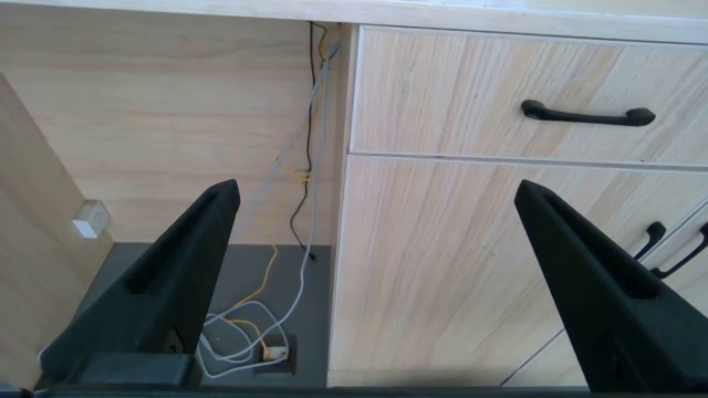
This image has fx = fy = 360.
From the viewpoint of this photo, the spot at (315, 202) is 114.6 cm away.
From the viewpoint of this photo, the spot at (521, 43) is 29.3 cm away.
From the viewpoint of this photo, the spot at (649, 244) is 49.1 cm away.
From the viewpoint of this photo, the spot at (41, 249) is 96.5 cm away.
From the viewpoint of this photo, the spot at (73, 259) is 107.5 cm away.
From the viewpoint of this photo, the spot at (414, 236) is 47.5 cm away.
